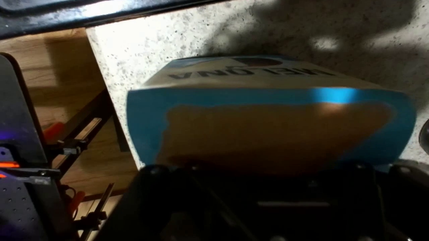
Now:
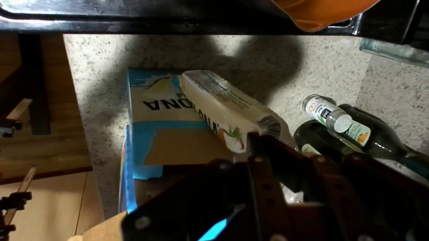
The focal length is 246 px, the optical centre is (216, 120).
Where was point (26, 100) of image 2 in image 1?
[95, 120]
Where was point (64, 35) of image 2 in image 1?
[87, 33]
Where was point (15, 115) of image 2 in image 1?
[82, 135]
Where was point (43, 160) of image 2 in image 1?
[132, 175]
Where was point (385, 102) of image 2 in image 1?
out of view
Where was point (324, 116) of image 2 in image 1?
out of view
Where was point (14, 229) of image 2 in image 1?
out of view
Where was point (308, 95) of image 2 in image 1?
out of view
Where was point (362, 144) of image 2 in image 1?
out of view
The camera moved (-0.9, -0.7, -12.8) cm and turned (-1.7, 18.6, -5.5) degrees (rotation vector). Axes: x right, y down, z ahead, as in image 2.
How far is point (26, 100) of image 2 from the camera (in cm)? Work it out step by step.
In image 1: (95, 120)
Lens distortion: small
With the camera's turn undone = (95, 120) rotated by (1.7, -18.6, 5.5) degrees = (-27, 92)
Shift in x = -27 - 26 = -53 px
Pixels from centre = -27 - 216 = -243 px
Depth = (focal length · move right - pixels from centre · move ahead) / shift = (246 · (-0.9) - (-243) · (-12.8)) / (-53) = (-221.4 - 3110.4) / (-53) = -3331.8 / (-53) = 62.9 cm
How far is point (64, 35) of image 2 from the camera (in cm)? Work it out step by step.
In image 1: (87, 33)
Lens distortion: small
With the camera's turn undone = (87, 33) rotated by (1.7, -18.6, 5.5) degrees = (-31, -21)
Shift in x = -31 - 64 = -95 px
Pixels from centre = -31 - 216 = -247 px
Depth = (focal length · move right - pixels from centre · move ahead) / shift = (246 · (-0.9) - (-247) · (-12.8)) / (-95) = (-221.4 - 3161.6) / (-95) = -3383 / (-95) = 35.6 cm
